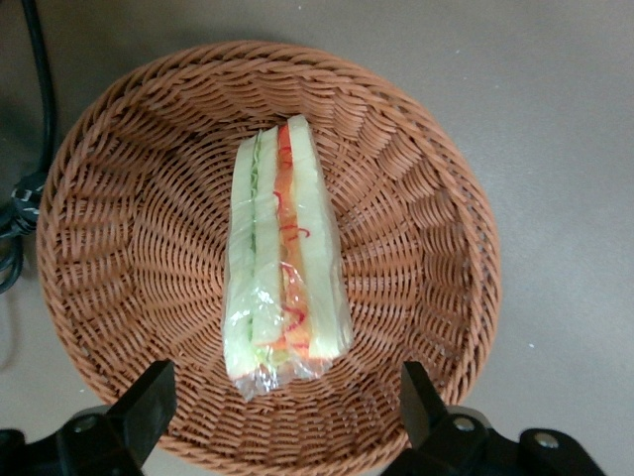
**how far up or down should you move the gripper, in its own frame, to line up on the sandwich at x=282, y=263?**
up by 4.0 cm

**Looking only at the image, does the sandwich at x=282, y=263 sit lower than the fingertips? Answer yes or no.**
no

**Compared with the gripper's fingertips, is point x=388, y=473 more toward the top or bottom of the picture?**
bottom

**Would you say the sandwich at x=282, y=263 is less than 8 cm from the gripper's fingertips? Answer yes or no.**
yes

